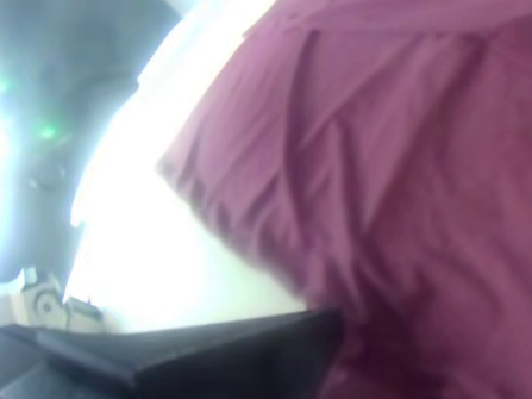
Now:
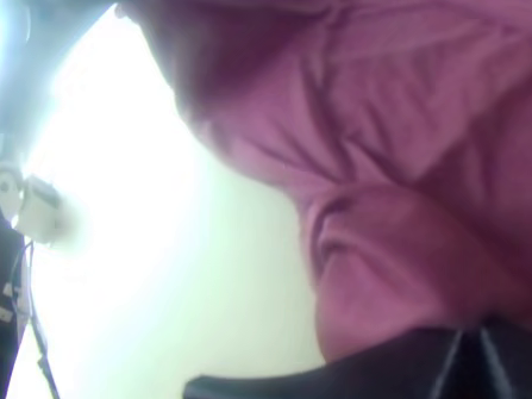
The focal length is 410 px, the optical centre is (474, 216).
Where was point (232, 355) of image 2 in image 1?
out of view
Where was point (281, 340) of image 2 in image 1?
hidden
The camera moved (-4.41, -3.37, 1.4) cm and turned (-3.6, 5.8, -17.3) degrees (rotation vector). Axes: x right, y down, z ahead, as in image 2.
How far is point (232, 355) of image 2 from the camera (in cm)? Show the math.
Match in image 1: out of view, so can't triangulate
Estimated depth ≈ 22.4 cm
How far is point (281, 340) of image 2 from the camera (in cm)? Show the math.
Match in image 1: hidden, so can't triangulate
Estimated depth ≈ 22.7 cm
